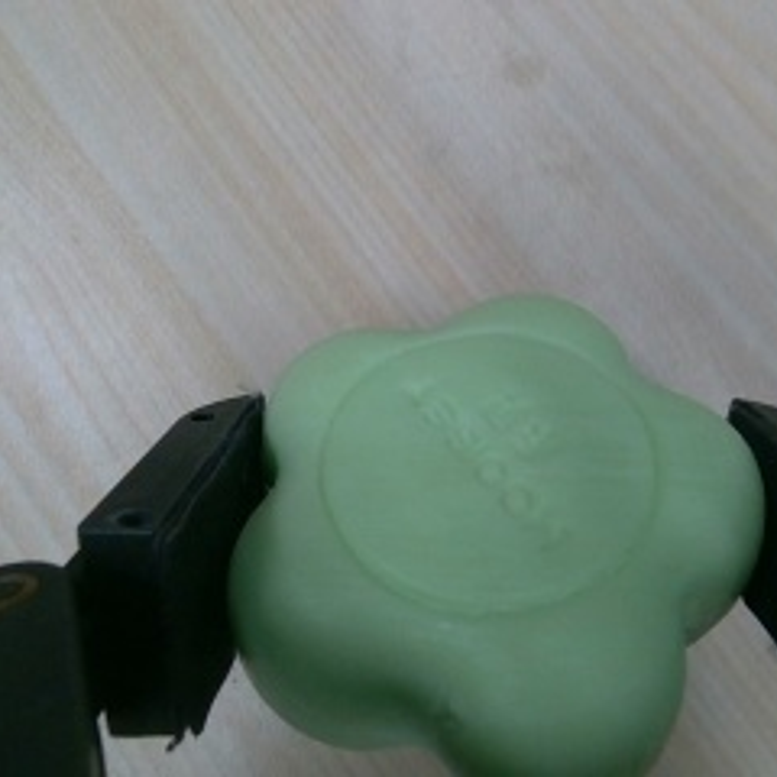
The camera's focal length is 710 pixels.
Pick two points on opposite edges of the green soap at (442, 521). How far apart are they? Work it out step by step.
Physical span ≈ 5.1 cm
Endpoints: (277, 485), (738, 587)
Span in the image = sqrt((738 - 277)^2 + (587 - 485)^2) = 472 px
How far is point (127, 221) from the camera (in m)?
0.14
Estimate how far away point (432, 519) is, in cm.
6.9
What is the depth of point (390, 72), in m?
0.14
